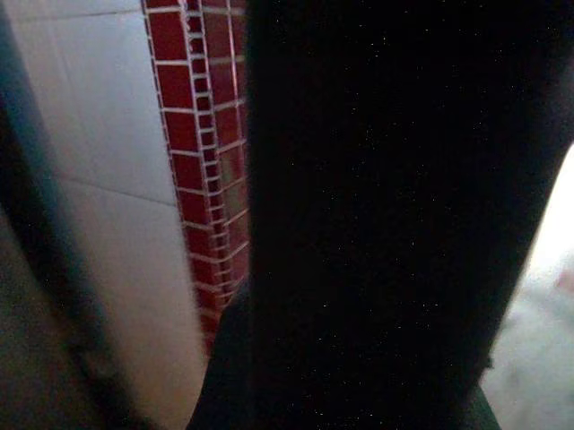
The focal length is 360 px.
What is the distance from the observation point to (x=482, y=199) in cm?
6.0

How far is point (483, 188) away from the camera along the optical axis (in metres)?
0.060

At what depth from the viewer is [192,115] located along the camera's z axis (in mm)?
378

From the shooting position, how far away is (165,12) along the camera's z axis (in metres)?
0.338

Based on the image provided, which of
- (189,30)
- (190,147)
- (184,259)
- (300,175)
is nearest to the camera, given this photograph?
(300,175)

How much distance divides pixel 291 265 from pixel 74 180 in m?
0.615

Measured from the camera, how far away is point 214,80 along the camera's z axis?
1.235ft

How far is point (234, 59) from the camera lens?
1.297ft

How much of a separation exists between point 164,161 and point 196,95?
114 millimetres

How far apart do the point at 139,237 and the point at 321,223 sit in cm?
53.0

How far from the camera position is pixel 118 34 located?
1.308ft

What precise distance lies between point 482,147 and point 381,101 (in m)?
0.018

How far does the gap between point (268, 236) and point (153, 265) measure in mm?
532

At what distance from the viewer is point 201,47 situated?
35.2cm

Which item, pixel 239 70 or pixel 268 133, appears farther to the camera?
pixel 239 70

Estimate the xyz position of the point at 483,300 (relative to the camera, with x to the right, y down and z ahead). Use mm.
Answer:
(35, 16, 65)

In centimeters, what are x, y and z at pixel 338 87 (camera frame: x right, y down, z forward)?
(0.8, -1.9, 5.8)

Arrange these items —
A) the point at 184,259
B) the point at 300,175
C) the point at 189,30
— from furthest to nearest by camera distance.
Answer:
the point at 184,259, the point at 189,30, the point at 300,175

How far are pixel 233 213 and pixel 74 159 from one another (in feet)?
0.931

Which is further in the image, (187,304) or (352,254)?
(187,304)

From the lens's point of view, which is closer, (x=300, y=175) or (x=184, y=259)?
(x=300, y=175)

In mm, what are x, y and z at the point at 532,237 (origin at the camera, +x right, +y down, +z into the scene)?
(43, 5, 64)

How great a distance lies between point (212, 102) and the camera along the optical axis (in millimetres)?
379
